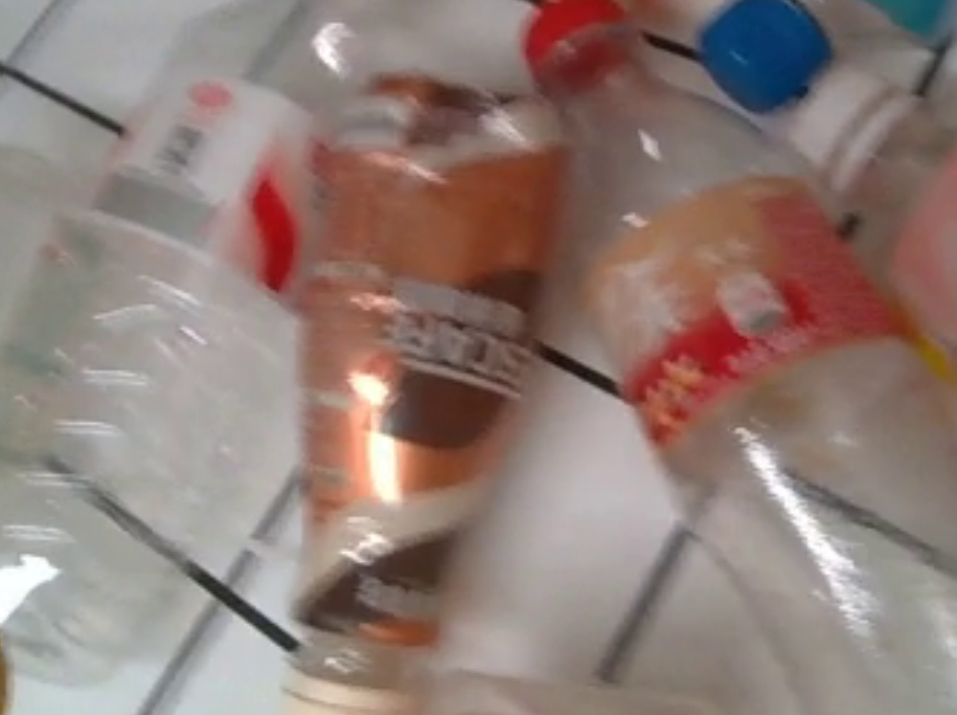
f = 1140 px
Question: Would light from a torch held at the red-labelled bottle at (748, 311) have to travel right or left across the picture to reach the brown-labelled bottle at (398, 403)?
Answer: left

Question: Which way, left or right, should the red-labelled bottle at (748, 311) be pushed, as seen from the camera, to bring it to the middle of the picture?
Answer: left

